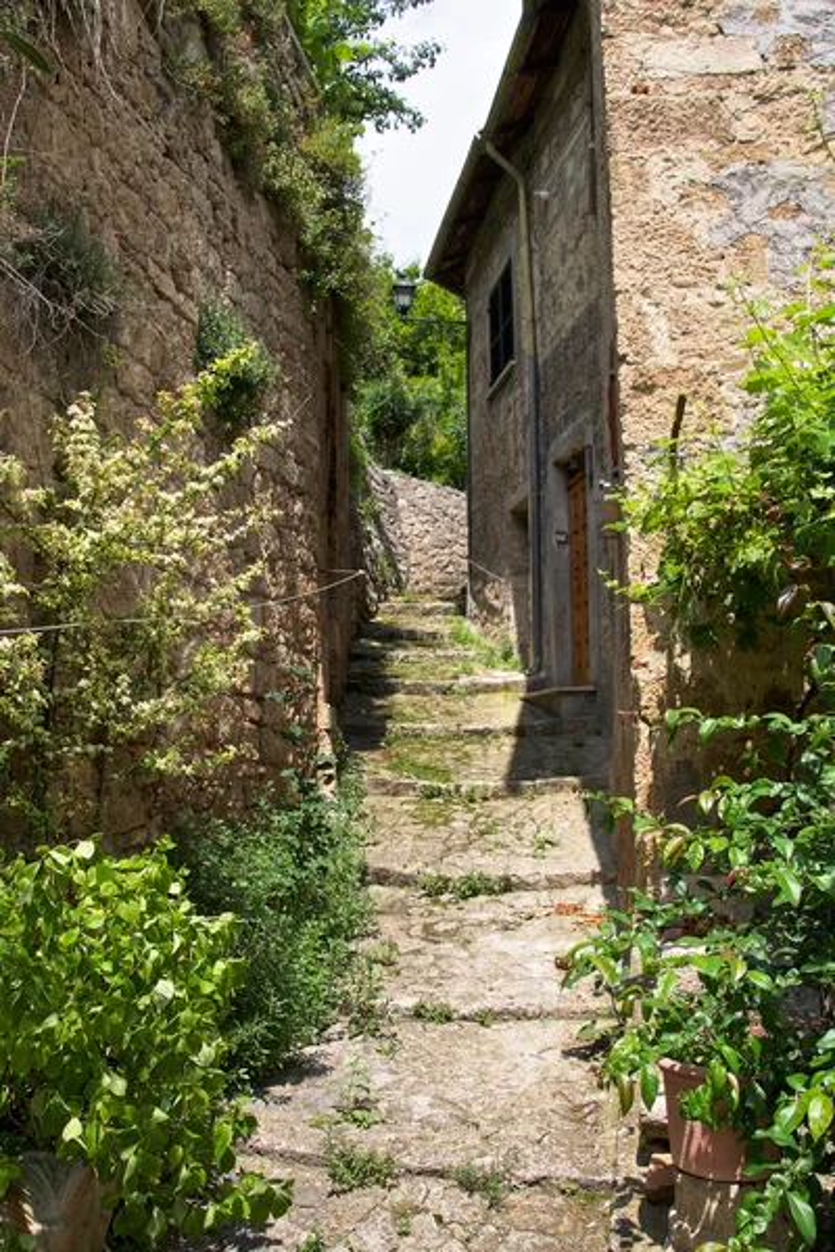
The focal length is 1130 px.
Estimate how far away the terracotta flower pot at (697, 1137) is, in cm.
255.3
